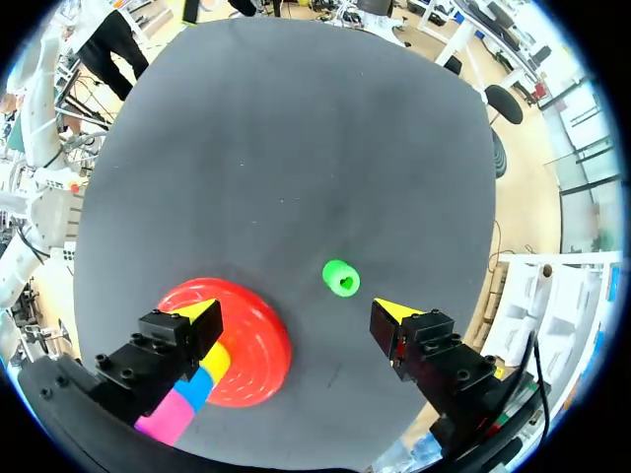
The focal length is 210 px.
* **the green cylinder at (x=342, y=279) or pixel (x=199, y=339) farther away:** The green cylinder at (x=342, y=279)
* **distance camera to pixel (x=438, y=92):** 22.6cm
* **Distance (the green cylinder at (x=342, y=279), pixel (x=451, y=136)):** 25.5cm
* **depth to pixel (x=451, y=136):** 22.0cm
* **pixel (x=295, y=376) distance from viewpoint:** 20.2cm
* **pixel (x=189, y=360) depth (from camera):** 6.3cm
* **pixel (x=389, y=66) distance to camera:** 22.9cm
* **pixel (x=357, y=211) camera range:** 21.4cm
